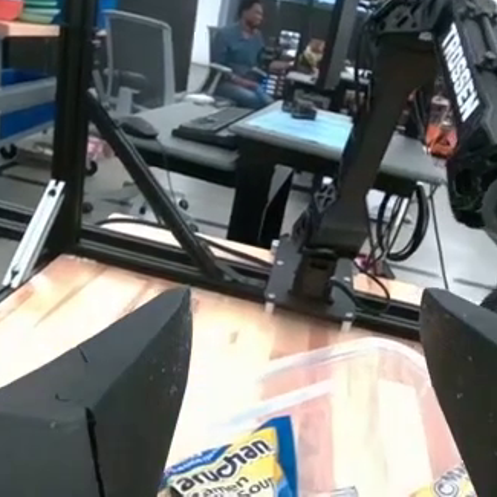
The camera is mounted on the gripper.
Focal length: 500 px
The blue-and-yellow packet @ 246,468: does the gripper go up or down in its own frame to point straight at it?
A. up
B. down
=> B.
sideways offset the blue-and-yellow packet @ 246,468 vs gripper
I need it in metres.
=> left: 0.019 metres
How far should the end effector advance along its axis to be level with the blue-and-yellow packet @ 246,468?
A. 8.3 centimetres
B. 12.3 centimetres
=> B.
